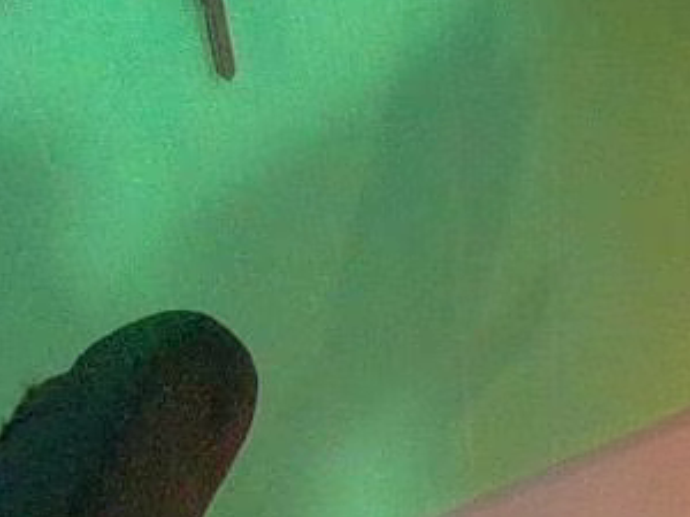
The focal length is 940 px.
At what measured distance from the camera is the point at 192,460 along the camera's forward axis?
0.288ft

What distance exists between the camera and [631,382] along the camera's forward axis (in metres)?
0.40

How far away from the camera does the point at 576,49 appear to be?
298mm

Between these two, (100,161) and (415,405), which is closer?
(100,161)

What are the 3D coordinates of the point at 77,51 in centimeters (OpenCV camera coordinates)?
(-6.6, -5.1, 24.2)

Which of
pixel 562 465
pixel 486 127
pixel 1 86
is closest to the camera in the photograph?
pixel 1 86

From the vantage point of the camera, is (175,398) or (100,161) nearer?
(175,398)

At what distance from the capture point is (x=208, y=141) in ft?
0.88

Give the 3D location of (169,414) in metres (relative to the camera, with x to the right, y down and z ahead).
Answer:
(-0.015, 0.014, 0.084)

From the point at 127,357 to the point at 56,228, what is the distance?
0.608ft

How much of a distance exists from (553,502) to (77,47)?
0.30 metres

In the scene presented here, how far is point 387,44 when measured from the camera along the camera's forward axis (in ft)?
0.89

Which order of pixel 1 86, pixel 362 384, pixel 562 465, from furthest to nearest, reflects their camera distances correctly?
pixel 562 465 > pixel 362 384 > pixel 1 86

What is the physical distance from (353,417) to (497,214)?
92 mm

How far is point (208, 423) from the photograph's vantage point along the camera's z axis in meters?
0.09

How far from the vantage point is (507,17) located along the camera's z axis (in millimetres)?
282

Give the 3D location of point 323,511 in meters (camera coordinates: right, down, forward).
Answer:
(-0.008, 0.099, 0.367)

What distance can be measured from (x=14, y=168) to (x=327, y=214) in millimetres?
91

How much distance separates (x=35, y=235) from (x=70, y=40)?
5.5 cm

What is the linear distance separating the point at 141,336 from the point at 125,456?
20 mm

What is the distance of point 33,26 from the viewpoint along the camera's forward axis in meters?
0.23

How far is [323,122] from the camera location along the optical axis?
0.912ft

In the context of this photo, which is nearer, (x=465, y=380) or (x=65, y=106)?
(x=65, y=106)
